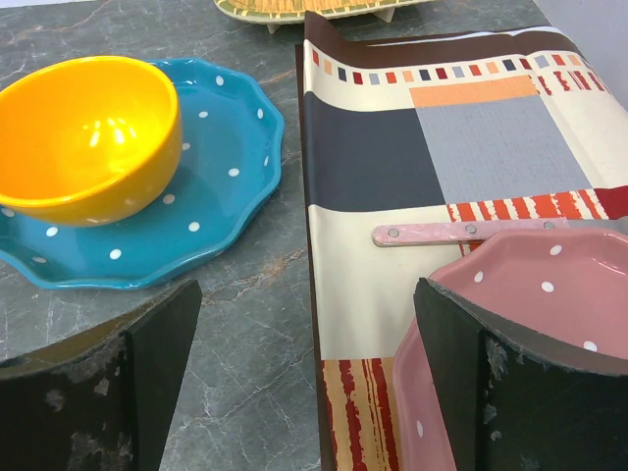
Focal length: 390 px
the teal plate at (x=227, y=147) side relative to gripper (left/right) = left
gripper approach offset of the teal plate at (x=227, y=147) = 14cm
required lateral move for the orange bowl at (x=89, y=132) = left
gripper advance to level with the orange bowl at (x=89, y=132) = 12cm
